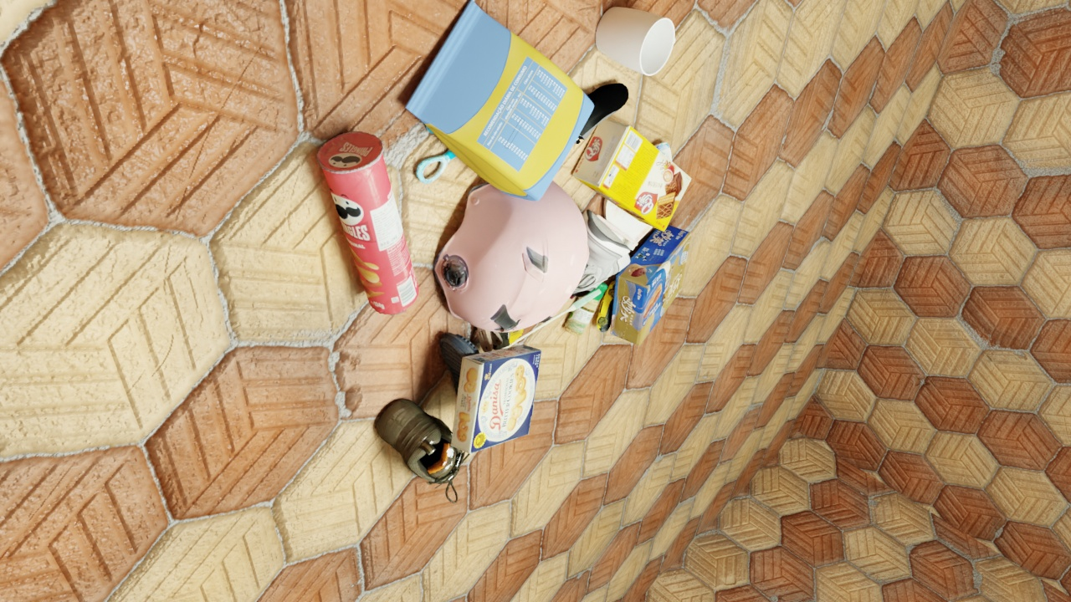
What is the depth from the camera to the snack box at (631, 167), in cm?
129.0
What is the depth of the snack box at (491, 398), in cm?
117.1
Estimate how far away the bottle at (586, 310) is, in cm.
143.5
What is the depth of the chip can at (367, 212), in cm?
91.9
